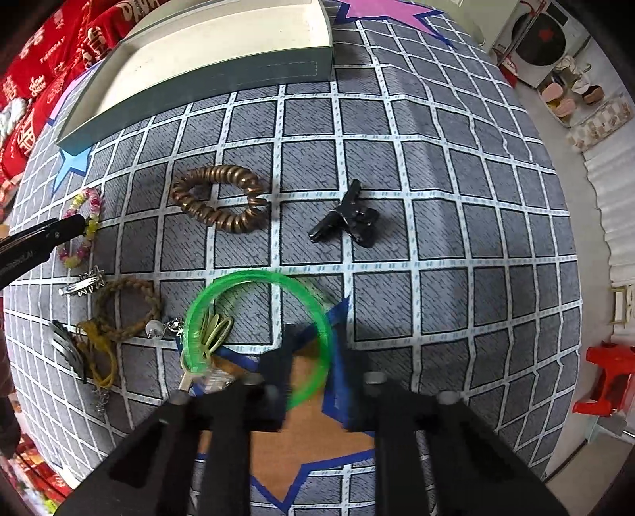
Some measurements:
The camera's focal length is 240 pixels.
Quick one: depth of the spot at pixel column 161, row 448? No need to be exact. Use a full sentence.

Seen from the camera, the spot at pixel column 161, row 448 lies at a depth of 0.05 m.

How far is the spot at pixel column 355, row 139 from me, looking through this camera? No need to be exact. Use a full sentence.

From where the picture was taken, the spot at pixel column 355, row 139 is about 0.13 m away.

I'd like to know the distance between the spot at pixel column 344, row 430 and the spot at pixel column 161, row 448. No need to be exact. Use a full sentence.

The 3D distance between the spot at pixel column 344, row 430 and the spot at pixel column 161, row 448 comes to 0.10 m.

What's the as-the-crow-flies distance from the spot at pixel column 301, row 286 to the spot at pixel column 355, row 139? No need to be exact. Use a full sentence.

The spot at pixel column 301, row 286 and the spot at pixel column 355, row 139 sit about 0.10 m from each other.

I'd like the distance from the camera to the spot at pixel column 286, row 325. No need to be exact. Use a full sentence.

In camera coordinates, the spot at pixel column 286, row 325 has a depth of 0.12 m.

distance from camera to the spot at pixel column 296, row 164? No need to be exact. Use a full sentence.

Seen from the camera, the spot at pixel column 296, row 164 lies at a depth of 0.13 m.

